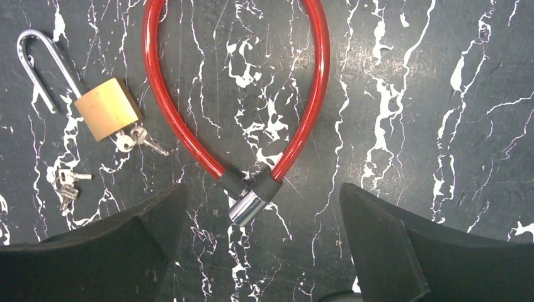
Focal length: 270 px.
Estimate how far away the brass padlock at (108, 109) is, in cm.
24.8
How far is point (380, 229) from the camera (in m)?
0.097
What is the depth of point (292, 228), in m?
0.287
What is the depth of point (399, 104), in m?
0.239
